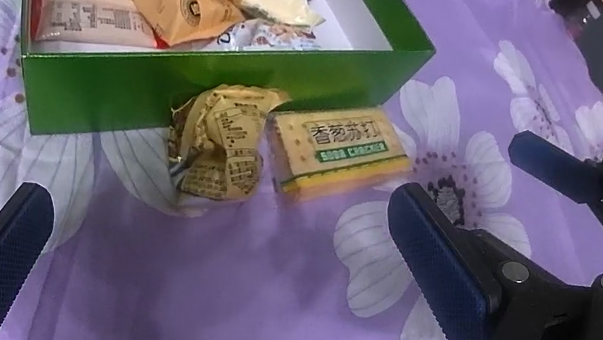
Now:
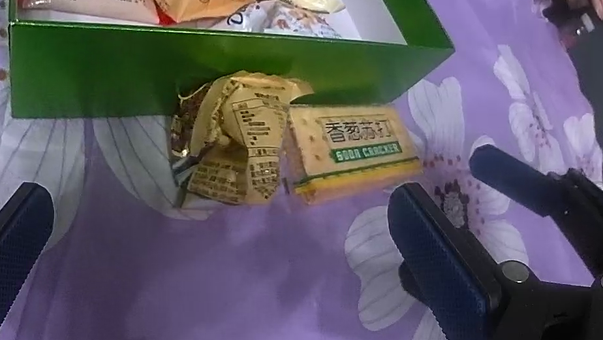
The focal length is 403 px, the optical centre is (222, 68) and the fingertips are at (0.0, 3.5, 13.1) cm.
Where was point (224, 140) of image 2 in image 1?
[209, 145]
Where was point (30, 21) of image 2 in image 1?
[39, 54]
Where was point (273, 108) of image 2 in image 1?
[251, 115]
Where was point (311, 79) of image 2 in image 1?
[290, 88]
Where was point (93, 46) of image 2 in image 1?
[96, 71]
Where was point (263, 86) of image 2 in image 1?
[243, 97]
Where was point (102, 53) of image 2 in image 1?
[104, 77]
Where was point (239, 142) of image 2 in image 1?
[221, 146]
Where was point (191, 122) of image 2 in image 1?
[181, 131]
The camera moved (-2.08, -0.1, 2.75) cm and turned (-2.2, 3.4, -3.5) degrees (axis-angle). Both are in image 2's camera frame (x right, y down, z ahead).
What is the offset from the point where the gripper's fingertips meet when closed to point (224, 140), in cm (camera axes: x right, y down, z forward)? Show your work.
Same point in image 1: (209, 145)
Lens distortion: small
Corrected for the turn = (209, 145) rotated by (2.2, -3.4, 3.5) degrees = (181, 128)
Parallax in x = 181 - 224 = -43 px
Pixels from centre = 181 - 222 = -41 px
Depth = (focal length * move right - pixels from centre * move ahead) / parallax = (403 * (-2.08) - (-41) * 2.75) / (-43) = (-838.24 - (-112.75)) / (-43) = -725.49 / (-43) = 16.9 cm
Right of the camera = (x - centre x) * depth / focal length = (224 - 222) * 16.9 / 403 = 0.1 cm
Down from the camera = (y - centre y) * depth / focal length = (140 - 68) * 16.9 / 403 = 3.0 cm
Offset = (right, down, depth) - fingertips = (0.1, 3.0, 16.9) - (0.0, 3.5, 13.1) = (0.1, -0.5, 3.8) cm
Would the fingertips close on that exact spot? no
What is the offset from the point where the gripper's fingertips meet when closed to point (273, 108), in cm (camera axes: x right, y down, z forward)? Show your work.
Same point in image 1: (251, 115)
Lens distortion: small
Corrected for the turn = (251, 115) rotated by (2.2, -3.4, 3.5) degrees = (225, 100)
Parallax in x = 225 - 273 = -48 px
Pixels from centre = 225 - 222 = 3 px
Depth = (focal length * move right - pixels from centre * move ahead) / parallax = (403 * (-2.08) - 3 * 2.75) / (-48) = (-838.24 - 8.25) / (-48) = -846.49 / (-48) = 17.6 cm
Right of the camera = (x - centre x) * depth / focal length = (273 - 222) * 17.6 / 403 = 2.2 cm
Down from the camera = (y - centre y) * depth / focal length = (108 - 68) * 17.6 / 403 = 1.7 cm
Offset = (right, down, depth) - fingertips = (2.2, 1.7, 17.6) - (0.0, 3.5, 13.1) = (2.2, -1.8, 4.5) cm
Would the fingertips close on that exact spot? no
